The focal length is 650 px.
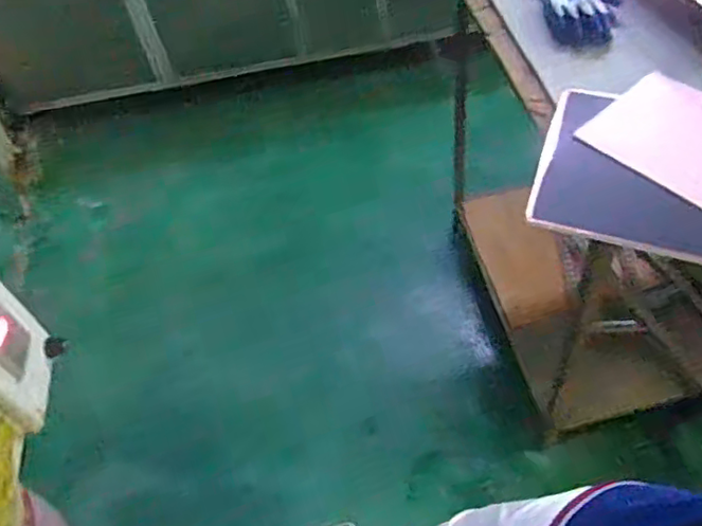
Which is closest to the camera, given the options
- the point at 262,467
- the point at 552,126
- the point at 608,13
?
the point at 552,126

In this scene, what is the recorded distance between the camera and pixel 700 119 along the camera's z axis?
108.4 cm

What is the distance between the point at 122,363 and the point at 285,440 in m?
0.63

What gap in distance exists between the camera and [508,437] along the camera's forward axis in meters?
1.72

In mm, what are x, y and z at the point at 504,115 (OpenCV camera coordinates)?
(375, -360, 1562)

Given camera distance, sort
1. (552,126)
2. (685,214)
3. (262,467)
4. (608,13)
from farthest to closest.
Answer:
(262,467)
(608,13)
(552,126)
(685,214)

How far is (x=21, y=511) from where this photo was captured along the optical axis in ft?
4.35

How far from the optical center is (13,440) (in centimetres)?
76.7

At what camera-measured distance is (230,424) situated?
7.005 ft

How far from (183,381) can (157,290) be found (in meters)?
0.32

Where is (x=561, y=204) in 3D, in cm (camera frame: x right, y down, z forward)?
(34.8, -9.6, 106.2)

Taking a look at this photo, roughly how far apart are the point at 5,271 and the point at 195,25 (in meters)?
0.96

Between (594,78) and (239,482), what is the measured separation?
5.038ft

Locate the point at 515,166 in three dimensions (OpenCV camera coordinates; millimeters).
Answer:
(405, -238, 1584)

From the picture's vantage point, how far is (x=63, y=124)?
2.15 meters

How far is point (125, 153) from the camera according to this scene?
215.5cm

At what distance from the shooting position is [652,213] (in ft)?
3.11

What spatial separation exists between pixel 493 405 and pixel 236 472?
851 mm

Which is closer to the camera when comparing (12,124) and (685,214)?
(685,214)

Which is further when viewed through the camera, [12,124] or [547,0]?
[12,124]

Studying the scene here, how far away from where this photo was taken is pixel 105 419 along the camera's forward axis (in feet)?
7.45

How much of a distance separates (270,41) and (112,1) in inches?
19.95

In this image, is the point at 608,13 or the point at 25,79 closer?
the point at 608,13
